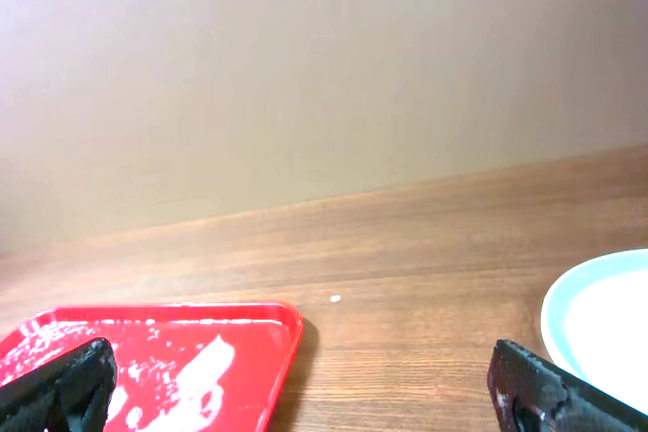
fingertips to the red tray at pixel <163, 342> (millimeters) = 364
